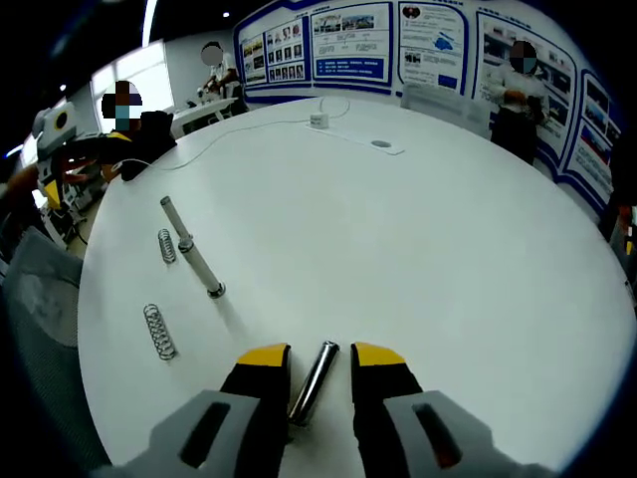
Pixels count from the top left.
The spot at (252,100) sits 3.4 m from the camera.
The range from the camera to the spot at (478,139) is 0.5 m.
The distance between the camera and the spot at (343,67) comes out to 1.8 m.
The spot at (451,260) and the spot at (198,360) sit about 0.2 m from each other.
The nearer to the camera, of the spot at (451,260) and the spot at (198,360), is the spot at (198,360).
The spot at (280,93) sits 2.8 m from the camera.
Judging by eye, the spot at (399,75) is 1.4 m from the camera.
